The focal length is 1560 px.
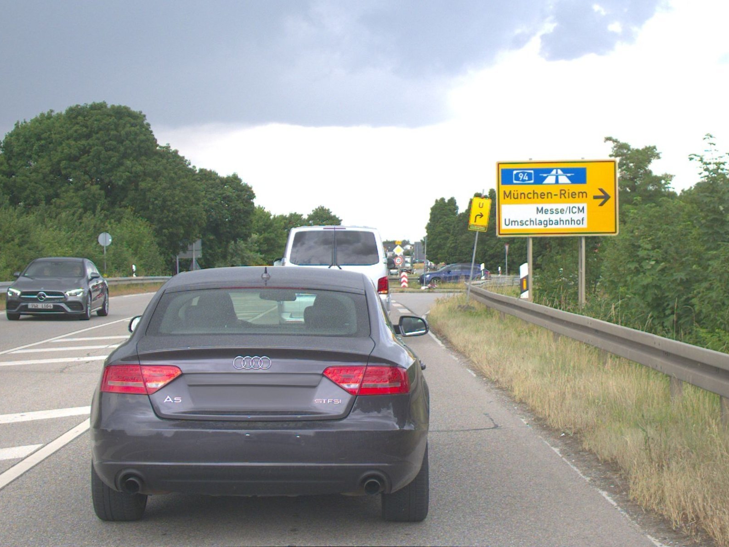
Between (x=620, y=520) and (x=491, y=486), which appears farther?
(x=491, y=486)

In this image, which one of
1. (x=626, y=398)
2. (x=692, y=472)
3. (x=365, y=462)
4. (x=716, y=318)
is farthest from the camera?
(x=716, y=318)

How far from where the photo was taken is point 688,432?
1083 cm

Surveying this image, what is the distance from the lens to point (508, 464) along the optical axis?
11.1m

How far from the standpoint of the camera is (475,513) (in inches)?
355

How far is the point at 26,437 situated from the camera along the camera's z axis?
12.5 metres

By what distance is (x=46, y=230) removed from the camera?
5793 centimetres

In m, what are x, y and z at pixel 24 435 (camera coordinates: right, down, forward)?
(-2.77, 1.31, 12.68)

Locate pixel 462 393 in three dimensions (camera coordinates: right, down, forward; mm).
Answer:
(1044, 1272, 16718)

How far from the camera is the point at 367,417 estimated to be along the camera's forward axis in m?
7.60

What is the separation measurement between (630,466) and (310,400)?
3.53m

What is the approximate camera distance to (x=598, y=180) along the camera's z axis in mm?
30945

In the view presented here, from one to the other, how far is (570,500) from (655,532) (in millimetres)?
1054

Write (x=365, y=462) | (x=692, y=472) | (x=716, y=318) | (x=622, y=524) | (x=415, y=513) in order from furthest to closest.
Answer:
1. (x=716, y=318)
2. (x=692, y=472)
3. (x=622, y=524)
4. (x=415, y=513)
5. (x=365, y=462)

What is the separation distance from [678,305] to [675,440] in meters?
12.6

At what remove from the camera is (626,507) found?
918cm

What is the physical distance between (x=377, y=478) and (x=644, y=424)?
4685 mm

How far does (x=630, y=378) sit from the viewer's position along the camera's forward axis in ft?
50.3

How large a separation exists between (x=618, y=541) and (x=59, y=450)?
16.5 feet

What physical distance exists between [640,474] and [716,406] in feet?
5.48

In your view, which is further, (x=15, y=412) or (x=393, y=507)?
(x=15, y=412)

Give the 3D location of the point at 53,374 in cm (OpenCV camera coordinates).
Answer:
(-375, 122, 1880)

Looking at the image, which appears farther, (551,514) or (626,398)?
(626,398)
